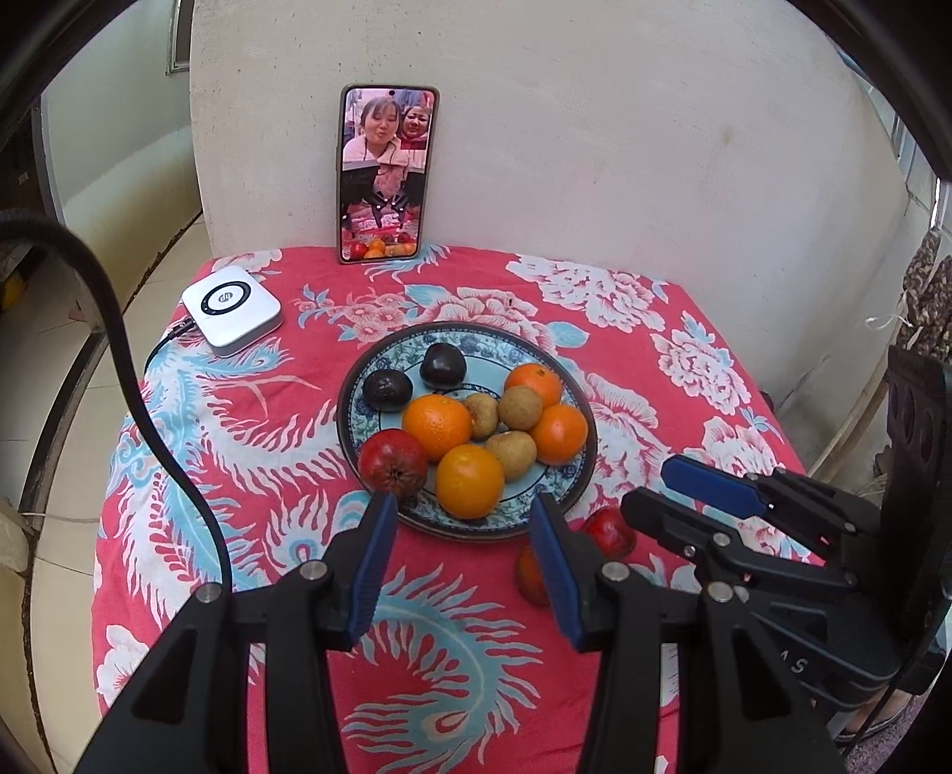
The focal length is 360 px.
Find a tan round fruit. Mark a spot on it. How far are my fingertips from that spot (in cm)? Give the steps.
Where the fingertips would meet: pixel (459, 502), depth: about 13.1 cm
Tan round fruit: pixel (520, 404), depth: about 18.2 cm
Forward = object depth - fingertip depth = 18.2 - 13.1 = 5.1 cm
Right of the fingertips: about 3.1 cm
Down from the fingertips: about -3.6 cm
Straight-line distance = sqrt(forward^2 + right^2 + down^2) = sqrt(5.1^2 + 3.1^2 + (-3.6)^2) = 7.0 cm
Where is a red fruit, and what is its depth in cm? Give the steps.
Location: (391, 463)
Edges: (360, 450), (426, 474)
Apparent size = sqrt((426 - 360)^2 + (474 - 450)^2) = 70 px
True size: about 3.0 cm
Depth = focal length * true size / apparent size = 360 * 3.0 / 70 = 15.4 cm
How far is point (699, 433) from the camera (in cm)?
24.4
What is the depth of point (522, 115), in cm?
23.4
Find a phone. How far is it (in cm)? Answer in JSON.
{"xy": [385, 140], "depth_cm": 22.4}
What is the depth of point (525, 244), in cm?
34.3
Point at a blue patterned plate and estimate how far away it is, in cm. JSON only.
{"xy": [491, 350], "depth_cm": 24.7}
